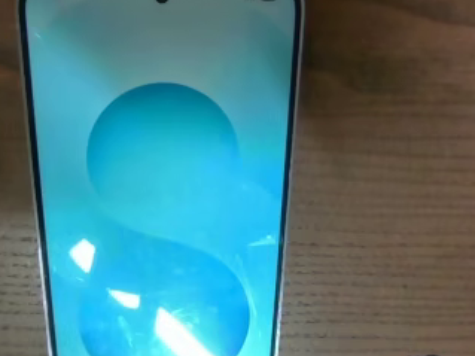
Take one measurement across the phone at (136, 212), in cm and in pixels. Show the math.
Physical size ~ 6.8 cm
Endpoints: (37, 212), (285, 212)
Size in the image = 285 - 37 = 248 px
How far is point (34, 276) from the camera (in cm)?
14.5
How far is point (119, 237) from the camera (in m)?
0.134
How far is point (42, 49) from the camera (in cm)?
11.7
